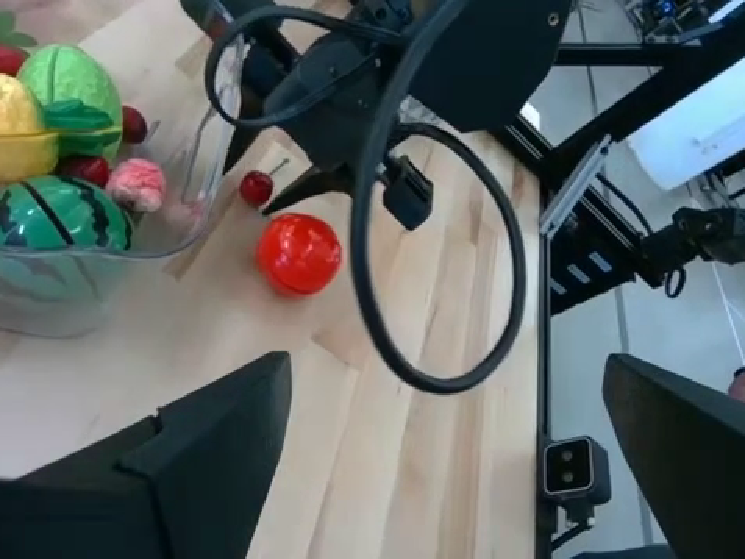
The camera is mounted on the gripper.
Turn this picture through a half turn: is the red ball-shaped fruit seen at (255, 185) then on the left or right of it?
right
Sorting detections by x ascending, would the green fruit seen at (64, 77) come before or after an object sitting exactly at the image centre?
before
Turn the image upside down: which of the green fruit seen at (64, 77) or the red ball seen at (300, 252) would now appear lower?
the green fruit
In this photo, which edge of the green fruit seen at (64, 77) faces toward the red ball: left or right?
right
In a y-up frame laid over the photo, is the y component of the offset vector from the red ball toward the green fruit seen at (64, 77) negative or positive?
positive
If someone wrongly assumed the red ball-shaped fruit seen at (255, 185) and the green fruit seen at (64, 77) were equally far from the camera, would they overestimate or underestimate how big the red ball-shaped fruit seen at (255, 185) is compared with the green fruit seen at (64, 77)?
underestimate
